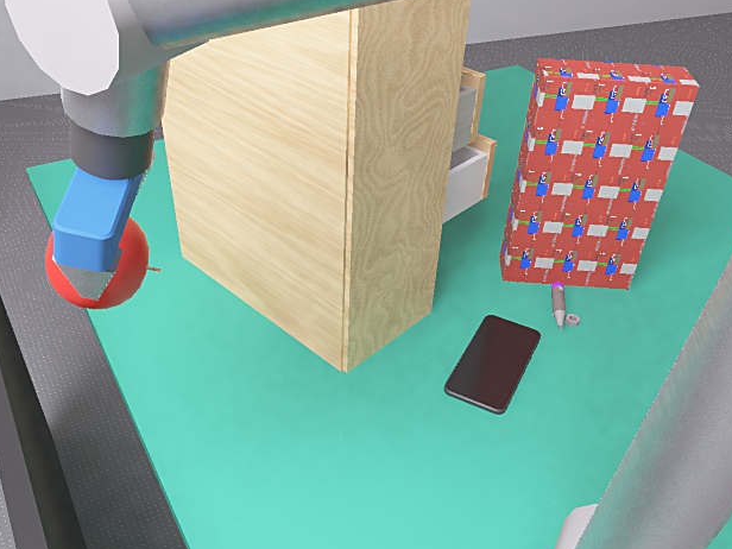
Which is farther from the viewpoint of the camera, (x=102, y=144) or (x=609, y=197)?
(x=609, y=197)

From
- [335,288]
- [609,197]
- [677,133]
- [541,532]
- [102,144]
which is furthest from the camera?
[609,197]

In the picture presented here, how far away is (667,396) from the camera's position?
338mm

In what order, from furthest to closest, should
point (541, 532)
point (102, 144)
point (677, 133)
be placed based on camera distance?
point (677, 133)
point (541, 532)
point (102, 144)

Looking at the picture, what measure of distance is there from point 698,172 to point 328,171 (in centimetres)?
87.5

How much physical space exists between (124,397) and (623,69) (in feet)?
2.328

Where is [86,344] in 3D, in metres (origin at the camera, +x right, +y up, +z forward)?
(-0.721, -0.179, 1.804)

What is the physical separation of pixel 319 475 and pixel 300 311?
210 millimetres

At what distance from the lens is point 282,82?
692mm

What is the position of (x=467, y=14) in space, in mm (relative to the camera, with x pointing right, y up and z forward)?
(102, 260, 703)

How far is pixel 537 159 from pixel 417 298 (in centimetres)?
23.2

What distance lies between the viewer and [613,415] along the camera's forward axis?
0.813 meters

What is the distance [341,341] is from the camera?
822mm

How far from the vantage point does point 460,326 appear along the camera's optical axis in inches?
36.45

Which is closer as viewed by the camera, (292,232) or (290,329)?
(292,232)

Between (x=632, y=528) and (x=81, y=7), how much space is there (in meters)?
0.387

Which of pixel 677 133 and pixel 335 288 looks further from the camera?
pixel 677 133

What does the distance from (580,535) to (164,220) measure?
0.823 meters

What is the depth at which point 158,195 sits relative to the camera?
1.152 metres

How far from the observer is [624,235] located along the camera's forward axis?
946 mm

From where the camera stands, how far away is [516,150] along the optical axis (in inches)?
52.27

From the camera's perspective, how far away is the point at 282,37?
2.174 ft

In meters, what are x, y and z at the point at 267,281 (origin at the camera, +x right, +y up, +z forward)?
(-0.123, -0.008, 0.880)
